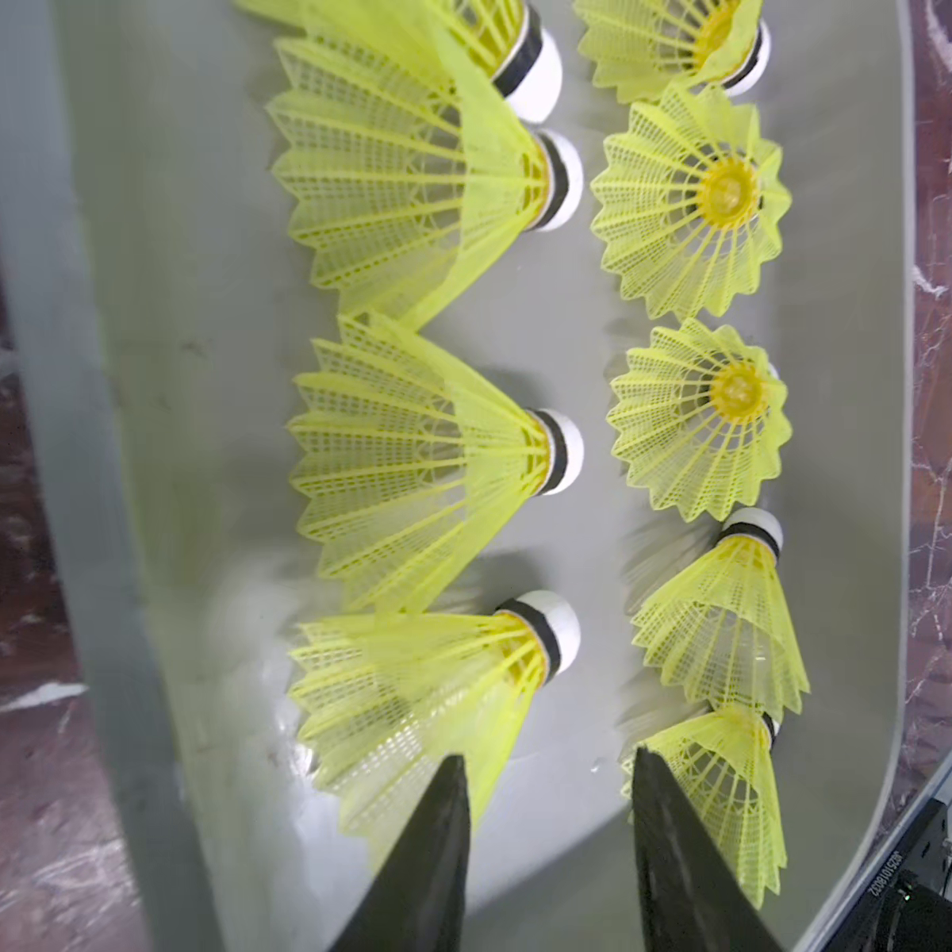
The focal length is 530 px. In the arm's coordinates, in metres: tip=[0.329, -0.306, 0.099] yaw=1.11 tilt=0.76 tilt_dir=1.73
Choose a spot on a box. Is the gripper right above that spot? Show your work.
Box: pixel (37, 331)
Where the gripper would land: (451, 694)
Error right in the image: about -0.066 m
Error up in the image: about 0.069 m
Image right, in the arm's axes = (cos(yaw), sin(yaw)) = (cos(1.11), sin(1.11)) = (0.445, 0.896)
Image up, in the arm's axes = (-sin(yaw), cos(yaw)) = (-0.896, 0.445)
Move = error right * image right + error up * image up = -0.066 * (0.445, 0.896) + 0.069 * (-0.896, 0.445) = (-0.091, -0.028) m
Target = tip + move = (0.329, -0.306) + (-0.091, -0.028) = (0.238, -0.334) m
Distance to move = sqrt((-0.091)^2 + (-0.028)^2) = 0.095 m
Lined up (within 0.02 m)? 0.095 >= 0.02, so no
